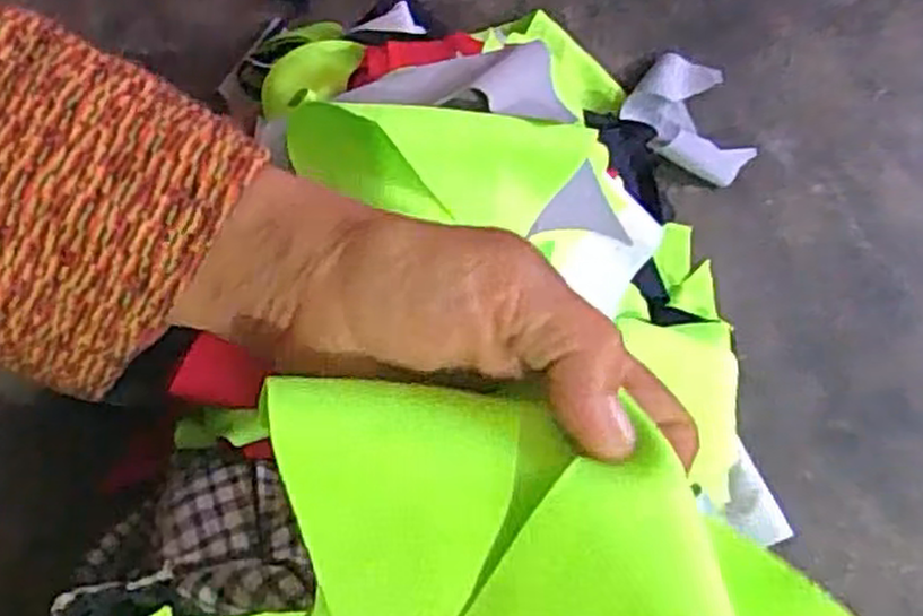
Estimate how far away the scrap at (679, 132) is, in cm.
82.5
